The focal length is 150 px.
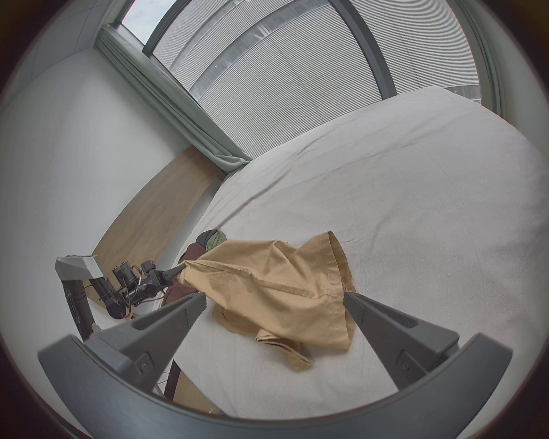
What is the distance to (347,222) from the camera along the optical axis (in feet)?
1.110

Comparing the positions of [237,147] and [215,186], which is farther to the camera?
[215,186]

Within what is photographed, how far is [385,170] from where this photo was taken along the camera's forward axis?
0.355 meters

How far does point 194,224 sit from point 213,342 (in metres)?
1.032

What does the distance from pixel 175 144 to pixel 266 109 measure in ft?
2.905

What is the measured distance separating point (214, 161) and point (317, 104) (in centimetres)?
99.5

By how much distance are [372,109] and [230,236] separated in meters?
1.068

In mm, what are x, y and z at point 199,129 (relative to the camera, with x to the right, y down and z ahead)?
(-645, -785, 1082)

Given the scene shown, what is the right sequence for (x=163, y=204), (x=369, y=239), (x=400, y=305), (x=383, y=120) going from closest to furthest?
(x=400, y=305), (x=369, y=239), (x=383, y=120), (x=163, y=204)

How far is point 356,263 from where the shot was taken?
0.267m

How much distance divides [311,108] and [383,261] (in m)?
1.172

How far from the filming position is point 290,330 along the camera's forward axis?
201 mm

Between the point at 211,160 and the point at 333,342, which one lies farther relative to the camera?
the point at 211,160

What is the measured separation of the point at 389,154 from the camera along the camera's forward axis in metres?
0.380

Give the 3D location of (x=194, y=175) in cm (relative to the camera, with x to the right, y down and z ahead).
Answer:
(-71.7, -40.3, 119.9)

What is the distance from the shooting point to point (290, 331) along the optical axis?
20.0 cm

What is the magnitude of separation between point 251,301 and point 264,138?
4.152ft

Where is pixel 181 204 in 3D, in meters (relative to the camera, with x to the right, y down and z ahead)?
(-0.734, -0.123, 1.055)

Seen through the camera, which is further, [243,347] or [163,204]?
[163,204]

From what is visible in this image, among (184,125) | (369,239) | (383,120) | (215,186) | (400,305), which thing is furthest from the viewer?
(215,186)

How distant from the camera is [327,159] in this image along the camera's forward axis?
57.3 centimetres

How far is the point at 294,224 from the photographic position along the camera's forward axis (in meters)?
0.445

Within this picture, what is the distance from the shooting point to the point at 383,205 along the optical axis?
302 millimetres
